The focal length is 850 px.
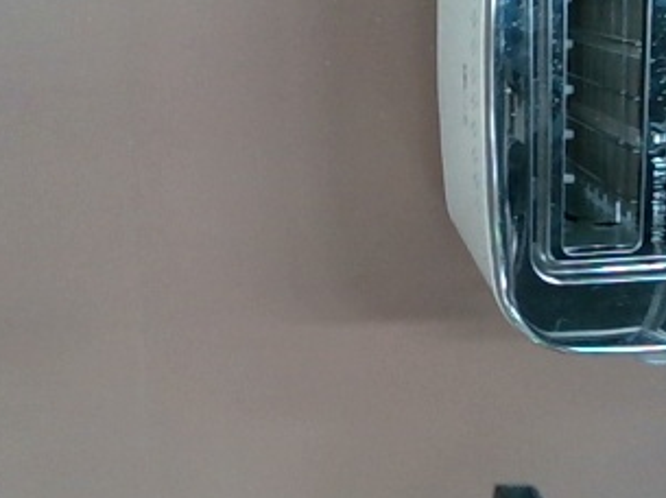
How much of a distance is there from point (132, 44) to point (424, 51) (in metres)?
0.19

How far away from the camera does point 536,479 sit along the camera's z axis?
0.65m

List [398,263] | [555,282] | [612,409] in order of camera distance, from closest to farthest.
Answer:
1. [555,282]
2. [398,263]
3. [612,409]

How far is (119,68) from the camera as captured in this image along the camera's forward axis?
0.54 m

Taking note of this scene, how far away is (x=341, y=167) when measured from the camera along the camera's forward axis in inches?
22.40

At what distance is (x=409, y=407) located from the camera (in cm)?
62.6

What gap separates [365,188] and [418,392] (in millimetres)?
157

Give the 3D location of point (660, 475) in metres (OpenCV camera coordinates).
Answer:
(0.245, 0.168, 0.649)

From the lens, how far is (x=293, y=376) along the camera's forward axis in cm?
61.6

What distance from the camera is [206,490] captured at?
64.3 cm

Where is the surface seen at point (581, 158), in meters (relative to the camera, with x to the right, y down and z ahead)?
(0.138, -0.051, 0.470)

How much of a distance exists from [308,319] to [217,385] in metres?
0.08

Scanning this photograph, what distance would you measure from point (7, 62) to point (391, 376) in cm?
34.2

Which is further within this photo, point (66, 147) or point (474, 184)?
point (66, 147)

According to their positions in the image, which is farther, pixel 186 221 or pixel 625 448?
pixel 625 448

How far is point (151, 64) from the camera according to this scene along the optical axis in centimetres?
54.4

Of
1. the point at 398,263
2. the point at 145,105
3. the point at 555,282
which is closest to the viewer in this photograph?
the point at 555,282

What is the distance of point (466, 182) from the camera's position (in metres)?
0.47

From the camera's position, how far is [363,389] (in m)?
0.62

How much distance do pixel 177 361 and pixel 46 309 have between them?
100 millimetres

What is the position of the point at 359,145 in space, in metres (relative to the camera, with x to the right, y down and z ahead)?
(0.017, -0.070, 0.565)

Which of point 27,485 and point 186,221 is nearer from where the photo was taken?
point 186,221

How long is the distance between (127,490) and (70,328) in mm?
135
